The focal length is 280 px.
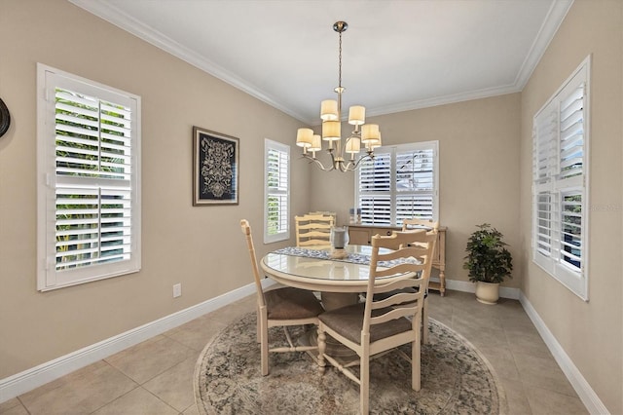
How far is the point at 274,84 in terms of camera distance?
11.7 ft

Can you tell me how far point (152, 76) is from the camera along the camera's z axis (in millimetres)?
2539

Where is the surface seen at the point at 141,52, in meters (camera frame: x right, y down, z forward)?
(-1.51, -1.38, 2.46)

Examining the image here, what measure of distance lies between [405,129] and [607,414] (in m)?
3.64

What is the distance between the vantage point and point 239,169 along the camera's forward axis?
3535 mm

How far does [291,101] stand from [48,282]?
11.3ft

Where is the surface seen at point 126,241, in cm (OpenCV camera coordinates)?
(-157, 28, 235)

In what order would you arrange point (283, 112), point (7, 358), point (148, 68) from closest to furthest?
point (7, 358) → point (148, 68) → point (283, 112)

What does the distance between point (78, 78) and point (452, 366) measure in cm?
352

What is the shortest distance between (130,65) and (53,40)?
0.52m

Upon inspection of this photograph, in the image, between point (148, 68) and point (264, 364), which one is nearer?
point (264, 364)

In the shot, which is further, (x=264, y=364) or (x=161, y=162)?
(x=161, y=162)

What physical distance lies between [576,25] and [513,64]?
1183 mm

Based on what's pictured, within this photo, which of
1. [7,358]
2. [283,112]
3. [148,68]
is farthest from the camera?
[283,112]

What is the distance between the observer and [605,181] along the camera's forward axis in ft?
5.08

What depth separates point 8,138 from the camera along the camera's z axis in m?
1.75

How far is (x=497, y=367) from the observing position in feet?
6.83

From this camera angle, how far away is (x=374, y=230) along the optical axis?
4148 mm

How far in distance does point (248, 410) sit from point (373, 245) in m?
1.24

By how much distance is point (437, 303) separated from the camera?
3.44m

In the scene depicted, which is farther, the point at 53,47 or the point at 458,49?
the point at 458,49

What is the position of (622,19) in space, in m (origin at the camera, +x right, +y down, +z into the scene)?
(1.58, -0.95, 1.41)

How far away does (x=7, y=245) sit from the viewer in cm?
175
